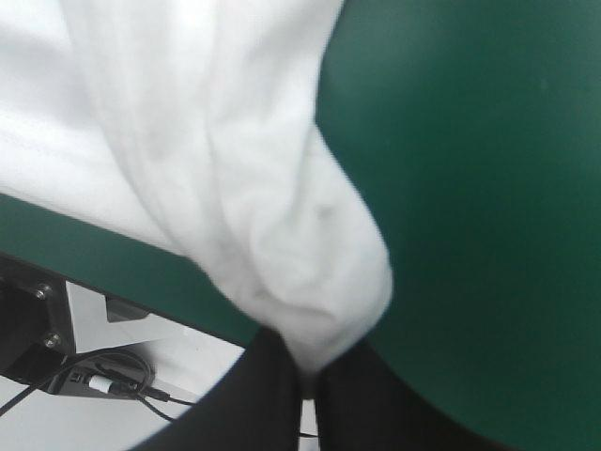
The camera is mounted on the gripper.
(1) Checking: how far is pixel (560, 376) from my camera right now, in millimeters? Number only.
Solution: 115
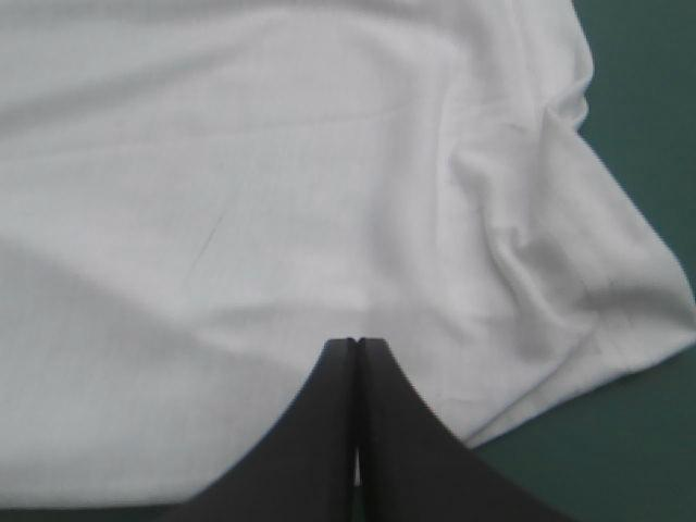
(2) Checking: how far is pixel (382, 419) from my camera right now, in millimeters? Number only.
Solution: 85
